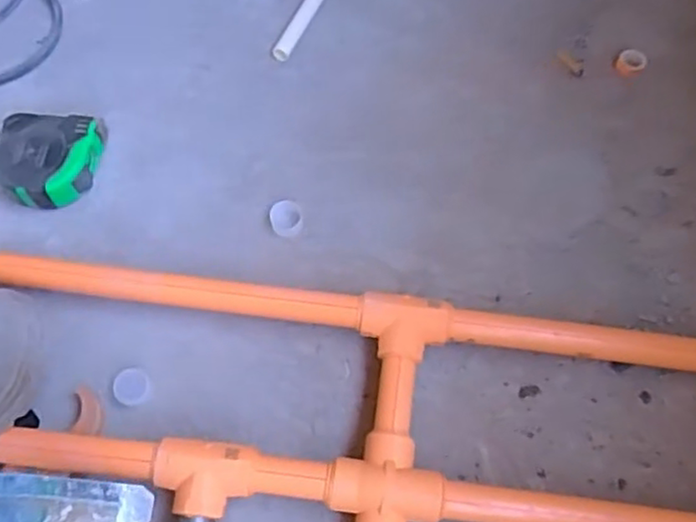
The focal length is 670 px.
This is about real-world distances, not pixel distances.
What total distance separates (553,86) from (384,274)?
0.250m

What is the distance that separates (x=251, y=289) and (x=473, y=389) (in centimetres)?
18.9

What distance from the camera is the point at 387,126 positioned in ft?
2.039

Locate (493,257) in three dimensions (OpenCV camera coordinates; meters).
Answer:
(0.123, -0.003, 0.569)

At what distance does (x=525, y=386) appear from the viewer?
0.526m

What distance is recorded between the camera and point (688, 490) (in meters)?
0.494

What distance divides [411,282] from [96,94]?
1.130 ft

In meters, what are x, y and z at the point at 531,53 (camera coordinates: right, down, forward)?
(0.177, -0.201, 0.649)

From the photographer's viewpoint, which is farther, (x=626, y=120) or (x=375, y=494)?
(x=626, y=120)

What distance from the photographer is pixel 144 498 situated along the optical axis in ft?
1.039

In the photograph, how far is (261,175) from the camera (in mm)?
602

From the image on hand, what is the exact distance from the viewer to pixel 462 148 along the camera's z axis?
613 millimetres

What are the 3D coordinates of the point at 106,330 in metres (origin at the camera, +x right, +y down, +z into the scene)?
(-0.192, 0.055, 0.533)

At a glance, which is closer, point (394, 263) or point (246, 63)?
point (394, 263)

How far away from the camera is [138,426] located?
0.511 metres

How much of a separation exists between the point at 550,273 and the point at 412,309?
0.138m

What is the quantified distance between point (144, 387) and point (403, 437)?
20.1 centimetres

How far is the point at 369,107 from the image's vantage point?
24.84 inches

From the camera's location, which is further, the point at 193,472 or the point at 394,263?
the point at 394,263

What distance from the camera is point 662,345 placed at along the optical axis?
1.637 feet

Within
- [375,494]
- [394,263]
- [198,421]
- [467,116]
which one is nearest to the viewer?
[375,494]

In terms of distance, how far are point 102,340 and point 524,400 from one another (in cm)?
33.5

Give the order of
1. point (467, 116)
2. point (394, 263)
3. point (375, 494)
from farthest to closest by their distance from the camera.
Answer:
point (467, 116)
point (394, 263)
point (375, 494)
